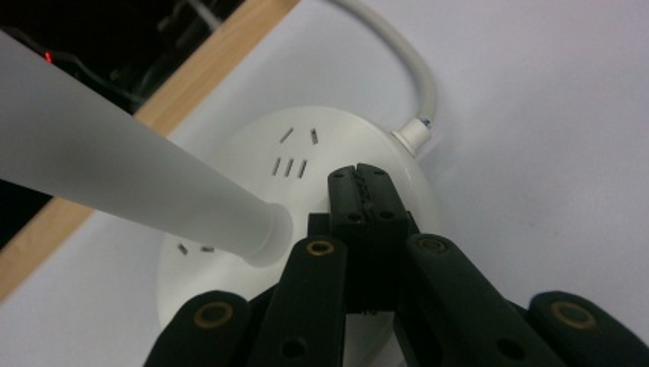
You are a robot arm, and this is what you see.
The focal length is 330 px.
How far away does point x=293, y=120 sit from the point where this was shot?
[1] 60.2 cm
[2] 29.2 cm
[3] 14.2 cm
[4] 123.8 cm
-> [3] 14.2 cm
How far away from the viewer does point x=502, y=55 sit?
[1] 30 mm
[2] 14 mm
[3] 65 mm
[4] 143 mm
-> [4] 143 mm
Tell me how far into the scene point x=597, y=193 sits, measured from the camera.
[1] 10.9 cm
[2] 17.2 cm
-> [1] 10.9 cm
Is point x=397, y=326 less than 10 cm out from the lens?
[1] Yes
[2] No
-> [1] Yes
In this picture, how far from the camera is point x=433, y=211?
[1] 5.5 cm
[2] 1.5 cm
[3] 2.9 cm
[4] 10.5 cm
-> [4] 10.5 cm
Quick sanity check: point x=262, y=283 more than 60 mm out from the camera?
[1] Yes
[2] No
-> [1] Yes
